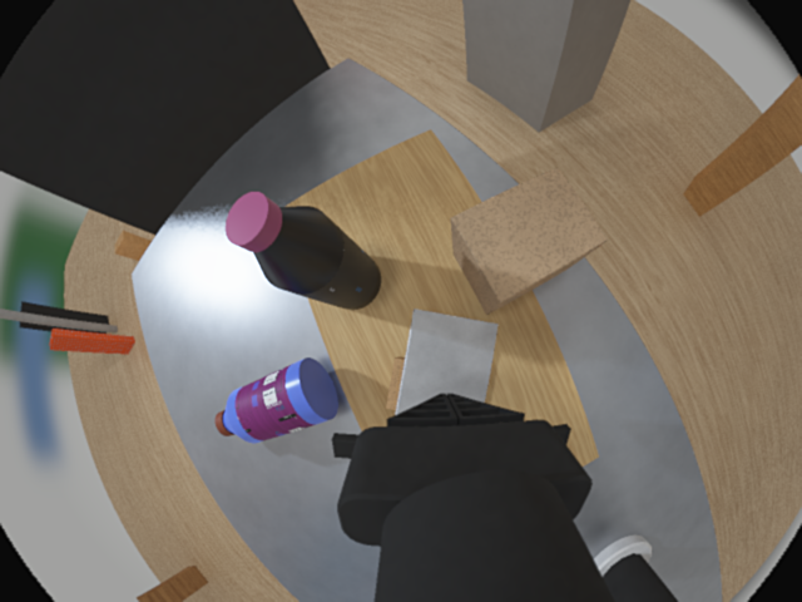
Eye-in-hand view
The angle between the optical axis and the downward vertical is 14 degrees.
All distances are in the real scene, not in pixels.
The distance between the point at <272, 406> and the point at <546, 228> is 10 inches.
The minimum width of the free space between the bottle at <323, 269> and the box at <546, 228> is 3 inches.
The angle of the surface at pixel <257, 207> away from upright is 90 degrees.
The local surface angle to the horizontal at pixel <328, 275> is 89 degrees.
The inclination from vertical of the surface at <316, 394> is 0 degrees.
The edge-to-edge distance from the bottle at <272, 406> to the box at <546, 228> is 6 inches.
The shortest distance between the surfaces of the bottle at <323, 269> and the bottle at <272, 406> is 2 inches.
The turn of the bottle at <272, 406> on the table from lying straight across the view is 24 degrees.
